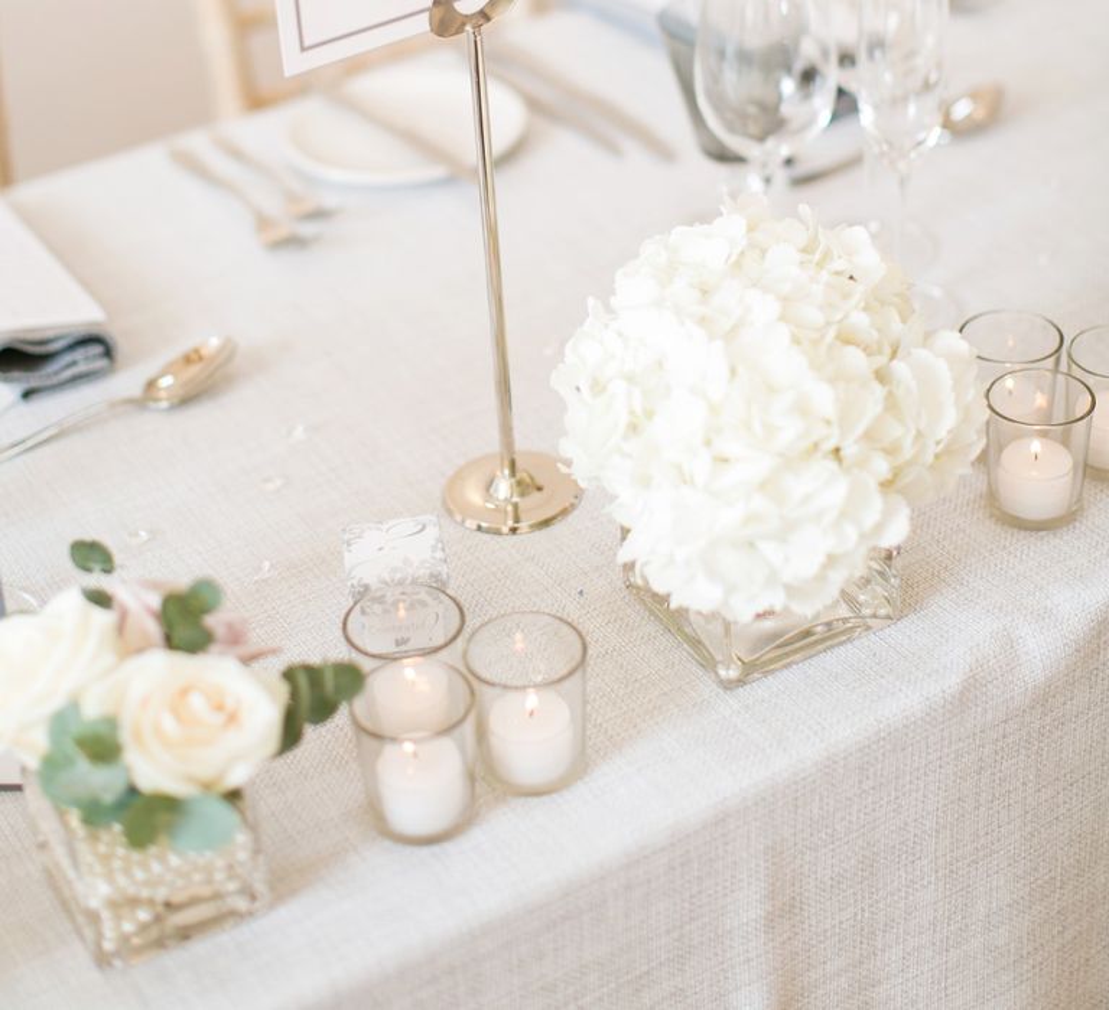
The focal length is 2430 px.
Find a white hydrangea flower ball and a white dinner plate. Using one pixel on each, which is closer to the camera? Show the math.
White hydrangea flower ball: at (764, 410), depth ≈ 107.4 cm
White dinner plate: at (409, 104), depth ≈ 178.3 cm
Depths: 107.4 < 178.3
Answer: white hydrangea flower ball
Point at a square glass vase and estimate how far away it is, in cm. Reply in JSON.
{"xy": [777, 628], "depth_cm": 117.9}
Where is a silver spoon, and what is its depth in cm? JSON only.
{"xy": [953, 127], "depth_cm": 168.0}
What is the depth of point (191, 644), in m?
1.02
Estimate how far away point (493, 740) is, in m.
1.11
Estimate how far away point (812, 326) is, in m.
1.10
